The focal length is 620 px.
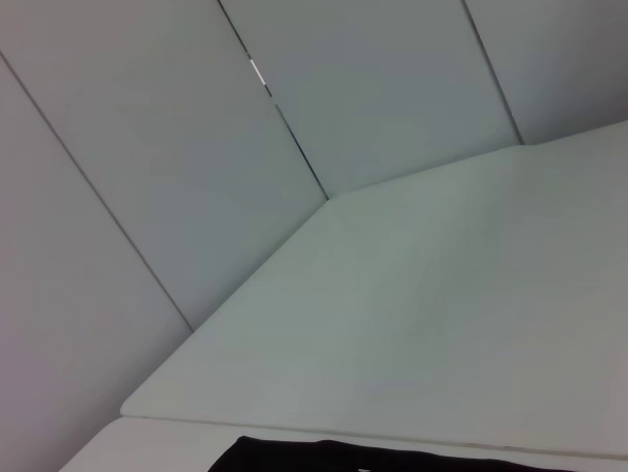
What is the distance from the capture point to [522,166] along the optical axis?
859mm

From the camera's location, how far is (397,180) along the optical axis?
108.0 cm

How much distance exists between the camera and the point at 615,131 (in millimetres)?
809

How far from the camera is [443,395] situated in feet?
1.723

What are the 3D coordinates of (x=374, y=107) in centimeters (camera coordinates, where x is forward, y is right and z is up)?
(101.7, 9.9, 21.0)

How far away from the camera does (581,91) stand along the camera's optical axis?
829 mm

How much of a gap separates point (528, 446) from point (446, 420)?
0.255ft

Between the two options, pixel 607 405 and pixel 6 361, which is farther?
pixel 6 361

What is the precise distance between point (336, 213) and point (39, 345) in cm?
51.6

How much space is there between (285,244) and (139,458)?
488mm

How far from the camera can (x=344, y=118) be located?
1062 mm

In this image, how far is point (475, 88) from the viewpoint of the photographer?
0.905m

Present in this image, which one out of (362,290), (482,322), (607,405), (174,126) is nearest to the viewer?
(607,405)

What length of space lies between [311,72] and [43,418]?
2.155 feet

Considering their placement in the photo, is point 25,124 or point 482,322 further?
point 25,124

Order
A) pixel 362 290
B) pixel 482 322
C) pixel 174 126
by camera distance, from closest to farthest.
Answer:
pixel 482 322, pixel 362 290, pixel 174 126

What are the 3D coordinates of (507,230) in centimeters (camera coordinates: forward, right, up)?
(71.9, 22.3, 0.6)

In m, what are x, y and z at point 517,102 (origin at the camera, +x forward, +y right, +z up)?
(0.884, 0.288, 0.190)

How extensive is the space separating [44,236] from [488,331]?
23.63 inches

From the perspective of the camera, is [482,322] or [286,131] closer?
[482,322]

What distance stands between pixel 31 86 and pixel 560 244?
0.697 m

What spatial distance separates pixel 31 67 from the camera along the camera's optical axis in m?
0.848

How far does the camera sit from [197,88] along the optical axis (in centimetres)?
101.9
